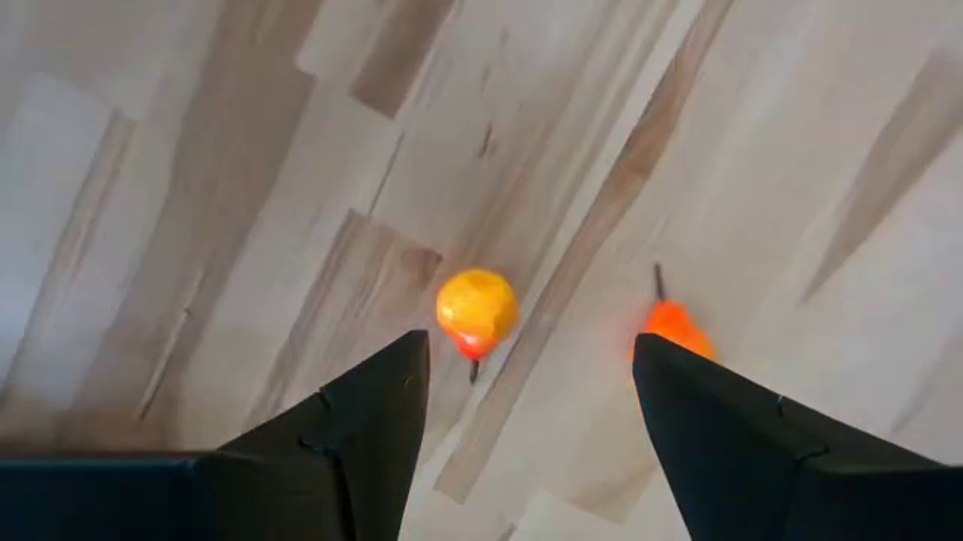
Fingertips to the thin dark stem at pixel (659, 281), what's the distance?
11.5 centimeters
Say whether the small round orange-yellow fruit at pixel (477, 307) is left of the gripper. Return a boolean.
true
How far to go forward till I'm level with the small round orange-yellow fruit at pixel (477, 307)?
6.9 centimeters
